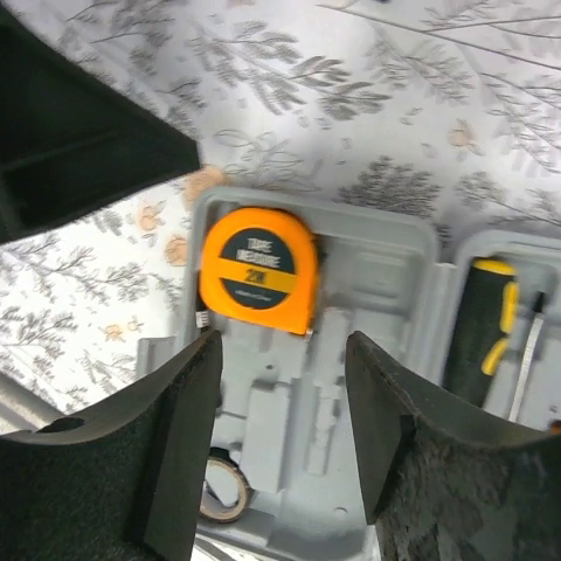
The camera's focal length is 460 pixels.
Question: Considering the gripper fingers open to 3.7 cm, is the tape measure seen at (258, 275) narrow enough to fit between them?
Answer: No

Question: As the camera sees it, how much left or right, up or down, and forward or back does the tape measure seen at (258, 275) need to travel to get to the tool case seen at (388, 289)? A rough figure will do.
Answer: Right: 6 cm, then down: 1 cm, then forward: 0 cm

